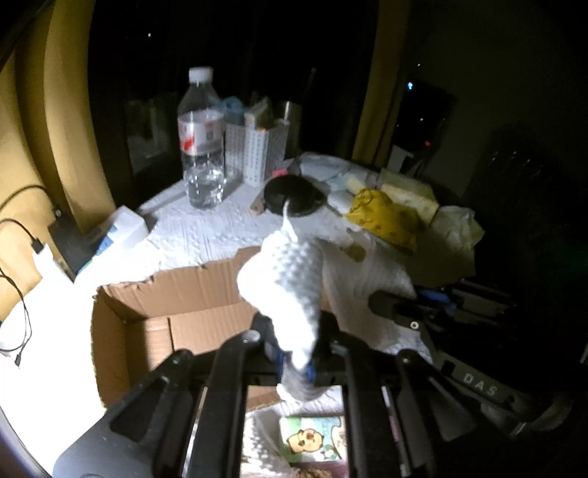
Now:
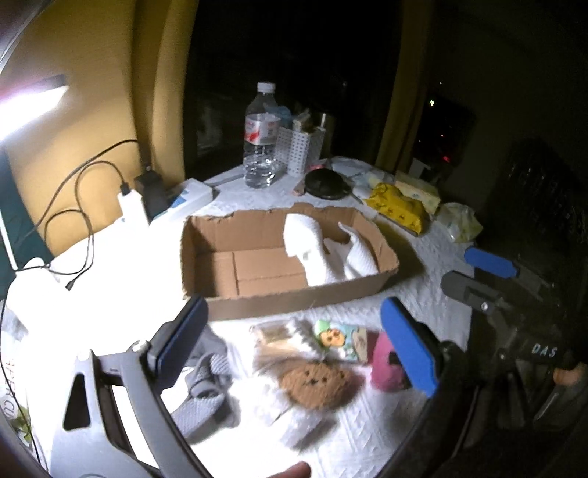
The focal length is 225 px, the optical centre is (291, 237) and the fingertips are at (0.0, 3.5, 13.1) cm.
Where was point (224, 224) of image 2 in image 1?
[146, 289]
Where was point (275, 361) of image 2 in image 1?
out of view
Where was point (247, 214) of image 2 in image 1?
[173, 274]
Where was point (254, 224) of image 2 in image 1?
[187, 283]
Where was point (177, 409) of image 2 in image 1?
out of view
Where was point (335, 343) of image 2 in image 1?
[309, 448]
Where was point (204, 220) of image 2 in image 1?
[119, 288]
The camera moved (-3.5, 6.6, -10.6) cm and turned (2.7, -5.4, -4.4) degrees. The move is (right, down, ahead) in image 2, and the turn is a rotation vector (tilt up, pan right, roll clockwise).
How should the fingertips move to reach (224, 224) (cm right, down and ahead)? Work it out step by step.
In image 1: (146, 289)
Lens distortion: too large to triangulate
Estimated depth ≈ 29.4 cm
Right of the camera ≈ -9.1 cm
Down from the camera ≈ -1.8 cm
Offset = (right, down, depth) − fingertips = (-9.1, -1.8, 29.4) − (0.0, 3.5, 13.1) = (-9.1, -5.3, 16.3) cm
If I closed now, would that point be between the fingertips? no
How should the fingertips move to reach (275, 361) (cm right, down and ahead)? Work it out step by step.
In image 1: out of view, so can't triangulate
Estimated depth ≈ 18.5 cm
Right of the camera ≈ -1.6 cm
Down from the camera ≈ 11.4 cm
Offset = (right, down, depth) − fingertips = (-1.6, 11.4, 18.5) − (0.0, 3.5, 13.1) = (-1.6, 7.9, 5.4) cm
If I closed now, would that point be between the fingertips? no
